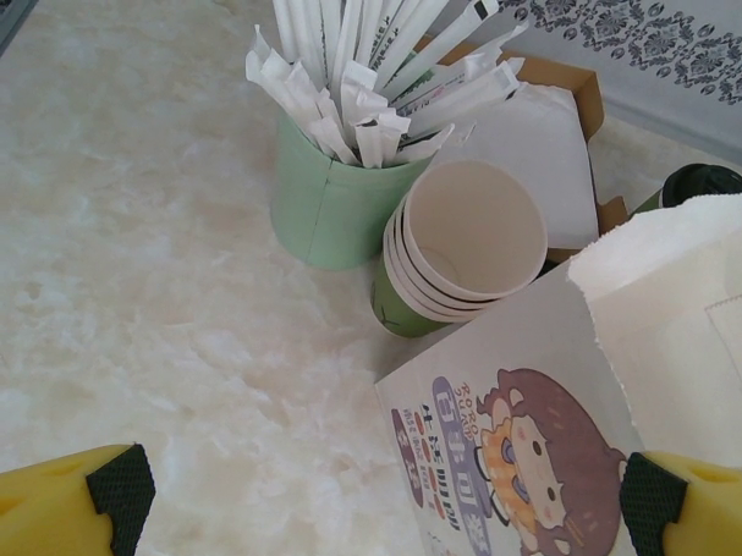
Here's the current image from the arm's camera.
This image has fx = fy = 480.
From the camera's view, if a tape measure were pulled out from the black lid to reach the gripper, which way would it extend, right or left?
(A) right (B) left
B
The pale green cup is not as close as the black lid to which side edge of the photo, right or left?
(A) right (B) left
A
